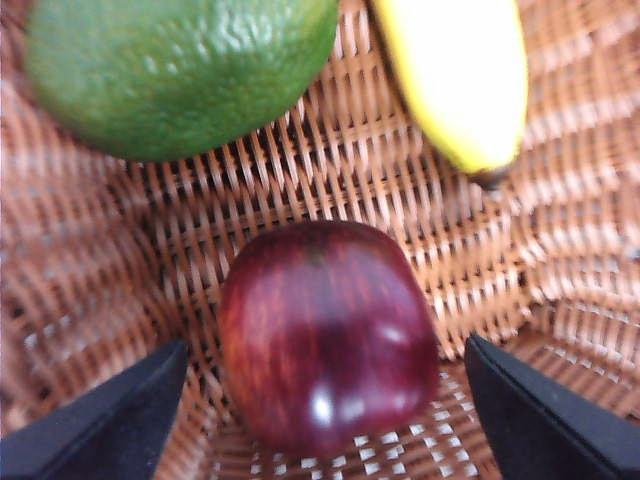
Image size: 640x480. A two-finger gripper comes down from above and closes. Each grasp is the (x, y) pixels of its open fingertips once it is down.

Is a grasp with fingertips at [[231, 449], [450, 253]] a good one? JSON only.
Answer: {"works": true}

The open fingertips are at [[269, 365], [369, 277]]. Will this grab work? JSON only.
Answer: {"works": false, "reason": "too_narrow"}

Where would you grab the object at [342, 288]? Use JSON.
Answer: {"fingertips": [[186, 349], [447, 286]]}

